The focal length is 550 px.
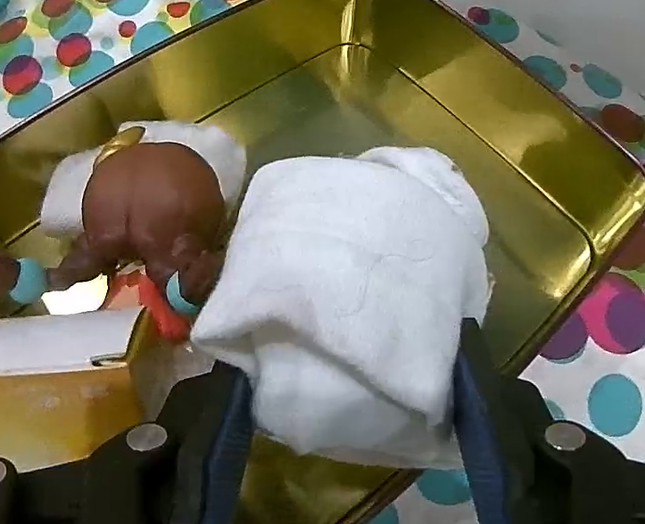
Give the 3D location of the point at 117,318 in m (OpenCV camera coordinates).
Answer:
(-0.045, 0.013, 0.114)

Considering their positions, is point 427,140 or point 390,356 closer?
point 390,356

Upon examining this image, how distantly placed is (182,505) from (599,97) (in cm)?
26.4

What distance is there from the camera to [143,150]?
143 millimetres

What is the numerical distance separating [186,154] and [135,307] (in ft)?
0.152

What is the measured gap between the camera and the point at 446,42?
0.640 ft

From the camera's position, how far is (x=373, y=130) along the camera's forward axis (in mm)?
221

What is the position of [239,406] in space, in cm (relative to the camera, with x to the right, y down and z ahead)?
(-1.5, 2.6, 9.3)

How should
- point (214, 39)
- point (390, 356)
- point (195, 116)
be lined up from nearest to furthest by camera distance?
1. point (390, 356)
2. point (214, 39)
3. point (195, 116)

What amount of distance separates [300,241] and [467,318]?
38mm

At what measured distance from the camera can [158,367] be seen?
11.5 centimetres

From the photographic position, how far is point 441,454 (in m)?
0.107

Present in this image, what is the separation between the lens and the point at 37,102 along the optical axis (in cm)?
22.8

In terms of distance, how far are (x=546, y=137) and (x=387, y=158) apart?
0.099 meters

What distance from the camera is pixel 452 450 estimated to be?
0.107 meters

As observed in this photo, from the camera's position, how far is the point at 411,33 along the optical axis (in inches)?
8.15

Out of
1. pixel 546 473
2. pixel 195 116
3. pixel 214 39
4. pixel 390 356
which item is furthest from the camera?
pixel 195 116

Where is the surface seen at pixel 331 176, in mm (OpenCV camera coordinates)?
(2, -17, 109)

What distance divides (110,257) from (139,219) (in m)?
0.013

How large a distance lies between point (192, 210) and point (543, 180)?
0.458 ft

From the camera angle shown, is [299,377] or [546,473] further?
[299,377]

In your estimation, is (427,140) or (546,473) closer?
(546,473)

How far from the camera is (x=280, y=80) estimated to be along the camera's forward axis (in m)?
0.227
